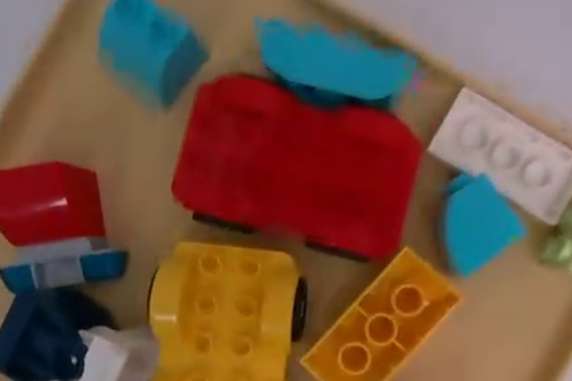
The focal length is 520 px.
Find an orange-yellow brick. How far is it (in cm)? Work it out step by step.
Pixel: (381, 329)
Endpoints: (352, 302), (408, 353)
Size in the image = √((408 - 352)² + (353 - 302)²) = 76 px
True size ≈ 3.1 cm
Depth = focal length · true size / size in the image = 520 · 3.1 / 76 = 21.2 cm
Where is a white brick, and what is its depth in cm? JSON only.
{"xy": [508, 155], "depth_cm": 22.7}
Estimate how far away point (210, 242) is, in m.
0.235
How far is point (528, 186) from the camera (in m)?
0.226
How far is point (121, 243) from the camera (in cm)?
23.4
